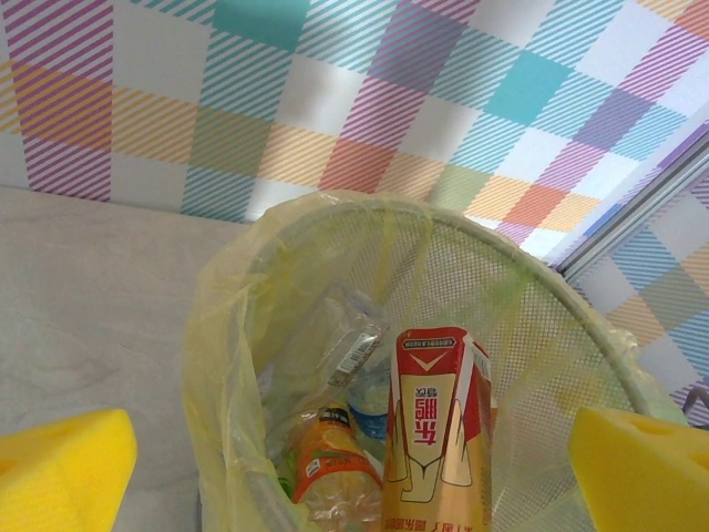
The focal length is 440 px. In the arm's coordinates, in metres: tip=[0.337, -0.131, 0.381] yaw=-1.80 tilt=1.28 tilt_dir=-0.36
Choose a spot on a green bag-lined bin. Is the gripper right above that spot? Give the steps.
Green bag-lined bin: pixel (543, 321)
Where the gripper would land: below the image
Gap right in the image ≈ 0.202 m
Gap up in the image ≈ 0.165 m
Image right, in the arm's axes = (cos(yaw), sin(yaw)) = (cos(-1.80), sin(-1.80)) = (-0.227, -0.974)
Image up, in the arm's axes = (-sin(yaw), cos(yaw)) = (0.974, -0.227)
Move = gap right · image right + gap up · image up = 0.202 · (-0.227, -0.974) + 0.165 · (0.974, -0.227) = (0.115, -0.234) m
New position = tip + move = (0.337, -0.131) + (0.115, -0.234) = (0.452, -0.365) m
Distance to move = √(0.115² + (-0.234)²) = 0.261 m
Lined up (within 0.02 m)? 0.261 ≥ 0.02, so no
